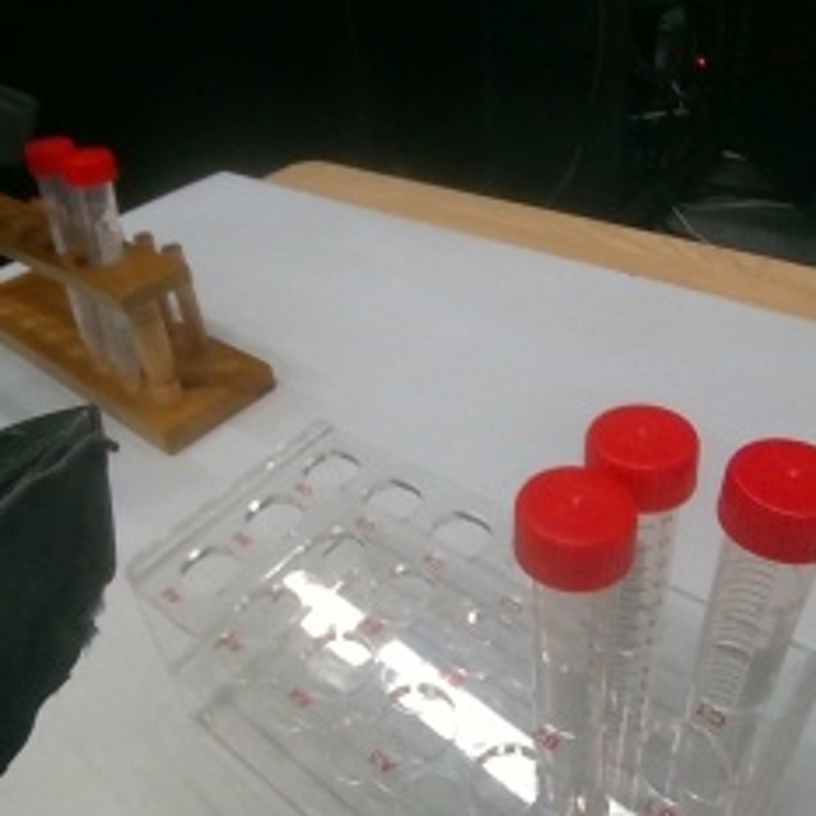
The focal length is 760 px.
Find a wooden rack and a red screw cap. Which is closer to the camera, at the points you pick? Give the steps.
Wooden rack: at (201, 379), depth ≈ 38.3 cm
Red screw cap: at (639, 436), depth ≈ 14.2 cm
Depths: 14.2 < 38.3
Answer: red screw cap
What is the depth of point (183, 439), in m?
0.360
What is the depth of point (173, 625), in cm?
21.0
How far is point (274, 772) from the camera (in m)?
0.225
